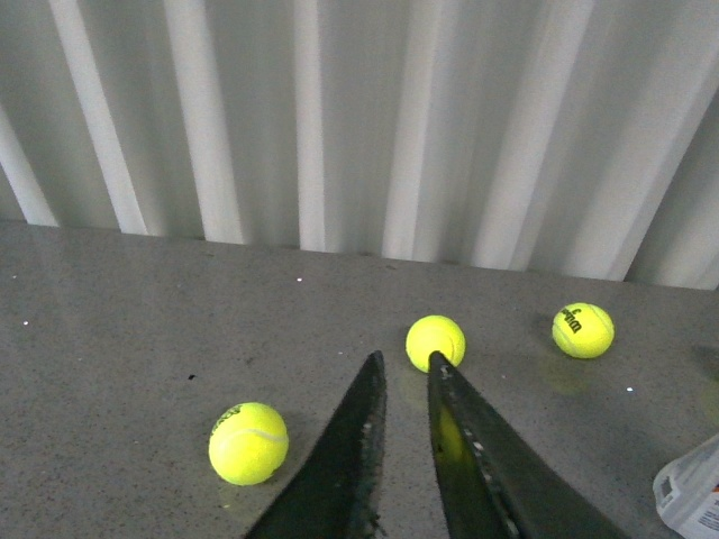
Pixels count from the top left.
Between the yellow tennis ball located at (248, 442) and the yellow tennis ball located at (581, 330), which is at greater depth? The yellow tennis ball located at (581, 330).
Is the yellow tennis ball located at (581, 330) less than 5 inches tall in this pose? Yes.
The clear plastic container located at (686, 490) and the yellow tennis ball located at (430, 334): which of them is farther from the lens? The yellow tennis ball.
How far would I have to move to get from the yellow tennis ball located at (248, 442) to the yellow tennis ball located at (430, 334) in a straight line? 8.9 inches.
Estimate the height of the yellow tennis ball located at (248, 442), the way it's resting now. 2.6 inches.
